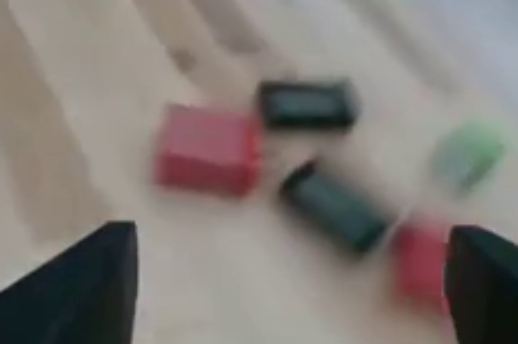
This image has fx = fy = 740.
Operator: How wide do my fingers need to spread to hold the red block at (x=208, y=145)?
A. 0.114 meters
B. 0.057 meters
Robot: B. 0.057 meters
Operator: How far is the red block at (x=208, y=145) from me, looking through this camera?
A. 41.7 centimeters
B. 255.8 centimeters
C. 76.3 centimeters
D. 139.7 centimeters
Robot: A. 41.7 centimeters
